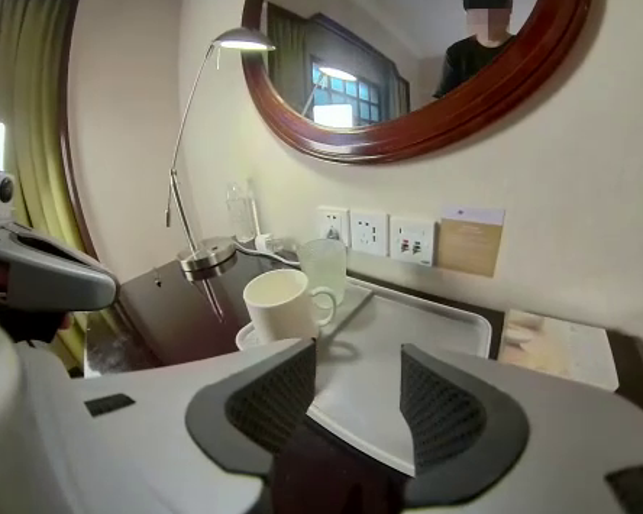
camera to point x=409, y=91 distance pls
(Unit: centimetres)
Looks like 26.5 centimetres.
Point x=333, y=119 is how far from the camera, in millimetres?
It's roughly 379 millimetres from the lens.
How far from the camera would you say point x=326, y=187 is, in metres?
Approximately 0.476 metres.
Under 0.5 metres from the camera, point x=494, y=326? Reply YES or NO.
YES.
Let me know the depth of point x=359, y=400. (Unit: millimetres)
Around 225 millimetres.
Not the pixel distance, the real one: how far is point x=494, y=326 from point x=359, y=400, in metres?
approx 0.238 metres
